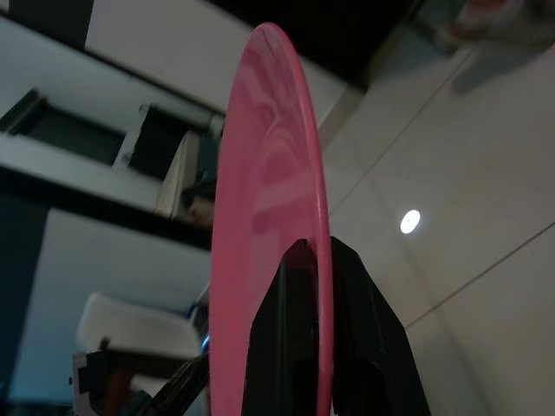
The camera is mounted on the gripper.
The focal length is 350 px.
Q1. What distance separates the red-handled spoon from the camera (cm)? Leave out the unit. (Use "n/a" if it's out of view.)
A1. n/a

